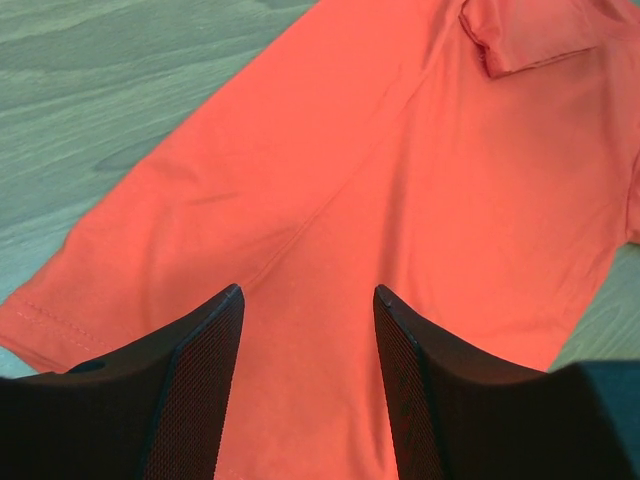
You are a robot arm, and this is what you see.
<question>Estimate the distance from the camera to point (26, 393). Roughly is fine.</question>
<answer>Point (26, 393) is at a depth of 4 cm.</answer>
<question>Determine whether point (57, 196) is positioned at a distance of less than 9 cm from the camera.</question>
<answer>No</answer>
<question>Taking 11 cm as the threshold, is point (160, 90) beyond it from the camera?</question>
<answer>Yes</answer>
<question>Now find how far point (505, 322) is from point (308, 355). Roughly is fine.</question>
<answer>Measured point to point, point (308, 355) and point (505, 322) are 17 cm apart.</answer>
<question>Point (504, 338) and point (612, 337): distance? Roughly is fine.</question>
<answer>distance from point (504, 338) to point (612, 337) is roughly 13 cm</answer>
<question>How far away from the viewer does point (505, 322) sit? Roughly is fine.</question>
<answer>The camera is separated from point (505, 322) by 31 cm.</answer>
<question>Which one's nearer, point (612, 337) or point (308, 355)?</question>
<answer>When point (612, 337) and point (308, 355) are compared by distance to the camera, the closer is point (308, 355).</answer>
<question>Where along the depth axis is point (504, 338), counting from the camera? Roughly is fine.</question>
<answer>The distance from the camera to point (504, 338) comes out to 31 cm.</answer>
